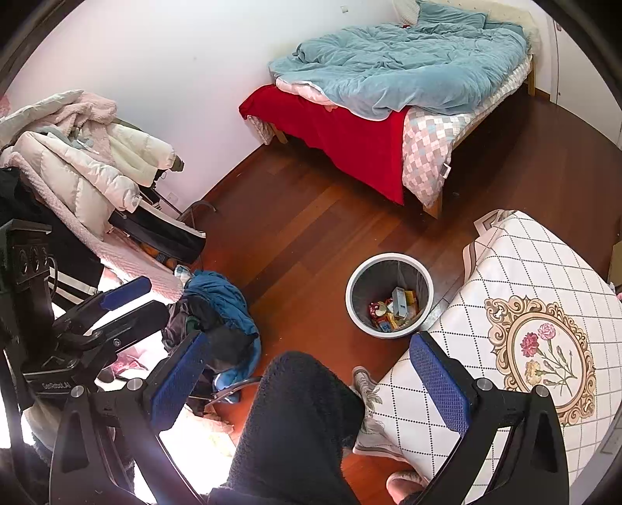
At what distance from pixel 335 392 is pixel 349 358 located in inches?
16.47

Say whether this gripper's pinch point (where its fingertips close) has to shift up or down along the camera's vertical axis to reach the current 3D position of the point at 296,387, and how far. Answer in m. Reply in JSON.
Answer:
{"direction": "down", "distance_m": 0.202}

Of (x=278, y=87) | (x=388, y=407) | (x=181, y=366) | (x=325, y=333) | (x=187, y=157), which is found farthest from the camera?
(x=187, y=157)

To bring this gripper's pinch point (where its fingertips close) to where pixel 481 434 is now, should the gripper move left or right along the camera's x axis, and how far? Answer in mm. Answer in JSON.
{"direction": "right", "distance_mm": 50}

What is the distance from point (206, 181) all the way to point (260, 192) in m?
0.571

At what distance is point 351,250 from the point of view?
3.496ft

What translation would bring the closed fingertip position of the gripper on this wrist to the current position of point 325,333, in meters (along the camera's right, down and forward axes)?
(0.066, 0.244, 0.804)

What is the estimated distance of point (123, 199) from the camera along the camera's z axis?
0.540m

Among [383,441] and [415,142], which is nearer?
[383,441]

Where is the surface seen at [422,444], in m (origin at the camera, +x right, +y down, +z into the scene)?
(0.196, 0.312, 0.291)

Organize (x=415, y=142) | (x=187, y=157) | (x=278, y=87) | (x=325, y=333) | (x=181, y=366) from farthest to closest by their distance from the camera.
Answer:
(x=187, y=157)
(x=278, y=87)
(x=325, y=333)
(x=415, y=142)
(x=181, y=366)

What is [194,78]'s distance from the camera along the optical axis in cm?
115.4

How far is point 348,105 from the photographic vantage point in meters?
0.754

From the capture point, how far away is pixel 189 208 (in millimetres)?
1604

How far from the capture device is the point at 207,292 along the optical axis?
3.169 ft

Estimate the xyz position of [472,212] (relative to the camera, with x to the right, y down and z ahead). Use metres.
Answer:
(0.747, -0.234, 0.891)

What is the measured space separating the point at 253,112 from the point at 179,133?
0.571 m

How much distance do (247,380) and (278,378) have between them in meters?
0.457

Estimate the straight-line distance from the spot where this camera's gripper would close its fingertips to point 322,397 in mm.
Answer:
372

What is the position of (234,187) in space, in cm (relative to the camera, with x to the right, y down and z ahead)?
(-58.5, -59.4, 174.8)

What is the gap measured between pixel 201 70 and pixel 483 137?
6.304 ft

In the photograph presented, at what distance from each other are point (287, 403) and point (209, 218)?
1.606 metres

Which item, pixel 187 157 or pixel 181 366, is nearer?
pixel 181 366

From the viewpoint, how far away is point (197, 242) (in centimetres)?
105.6

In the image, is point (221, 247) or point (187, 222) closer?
point (221, 247)

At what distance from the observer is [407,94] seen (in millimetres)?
562

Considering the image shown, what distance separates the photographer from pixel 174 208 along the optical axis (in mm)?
1550
